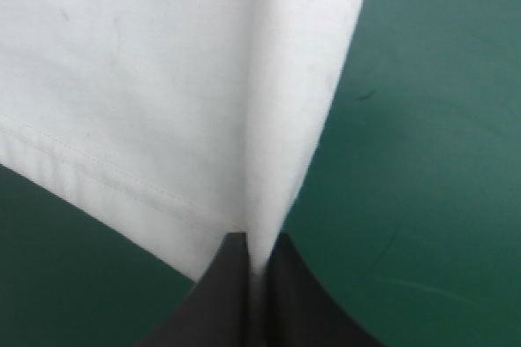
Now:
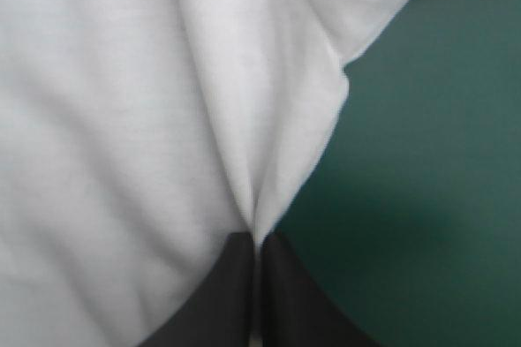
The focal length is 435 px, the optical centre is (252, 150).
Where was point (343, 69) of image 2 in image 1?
out of view
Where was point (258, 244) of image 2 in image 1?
on the gripper
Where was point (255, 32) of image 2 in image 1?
out of view
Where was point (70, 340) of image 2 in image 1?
out of view
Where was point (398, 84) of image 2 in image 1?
out of view
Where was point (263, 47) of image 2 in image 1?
out of view
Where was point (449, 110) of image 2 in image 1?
out of view
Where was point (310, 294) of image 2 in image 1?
on the gripper
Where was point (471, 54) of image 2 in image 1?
out of view
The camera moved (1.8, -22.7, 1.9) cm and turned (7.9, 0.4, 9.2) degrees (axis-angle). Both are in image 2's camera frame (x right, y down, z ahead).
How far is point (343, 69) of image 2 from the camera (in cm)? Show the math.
Same point in image 1: out of view, so can't triangulate
Depth ~ 11.8 cm
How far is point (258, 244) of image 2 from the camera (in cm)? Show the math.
Same point in image 1: it moves with the camera, so can't triangulate
Depth ~ 11.2 cm
